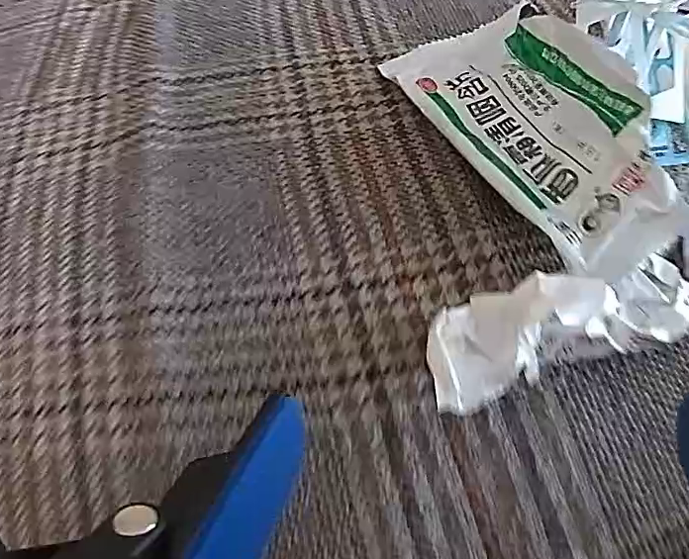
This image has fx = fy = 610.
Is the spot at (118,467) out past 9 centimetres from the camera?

yes

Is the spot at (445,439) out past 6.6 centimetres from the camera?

yes

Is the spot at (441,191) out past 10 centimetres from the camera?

yes

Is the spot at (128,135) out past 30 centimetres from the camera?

no

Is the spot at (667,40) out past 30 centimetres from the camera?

no

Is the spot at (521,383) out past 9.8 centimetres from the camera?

yes

